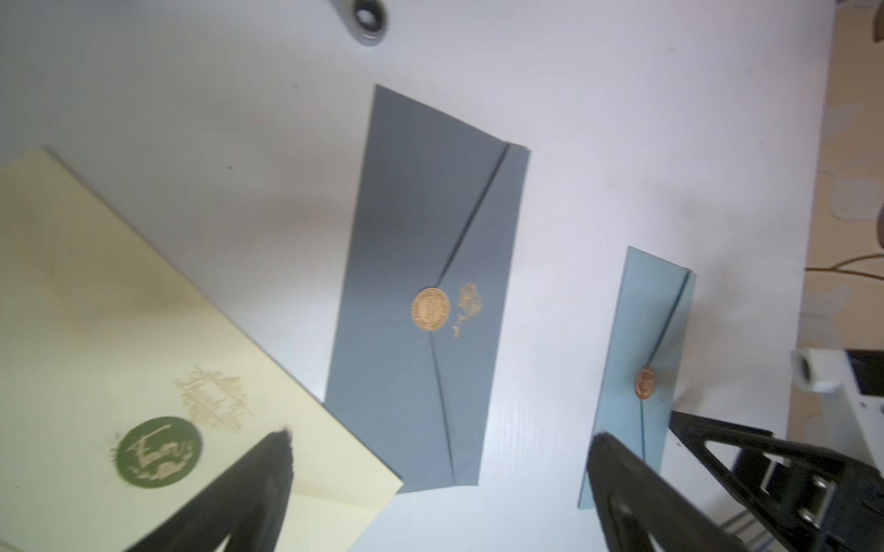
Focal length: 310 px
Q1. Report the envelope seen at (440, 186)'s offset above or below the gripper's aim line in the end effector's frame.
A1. 48 millimetres up

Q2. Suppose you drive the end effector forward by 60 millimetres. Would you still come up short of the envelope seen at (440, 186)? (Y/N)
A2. Y

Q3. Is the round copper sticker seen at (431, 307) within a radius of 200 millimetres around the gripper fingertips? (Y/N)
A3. Y

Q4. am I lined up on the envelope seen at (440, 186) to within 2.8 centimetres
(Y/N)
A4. N

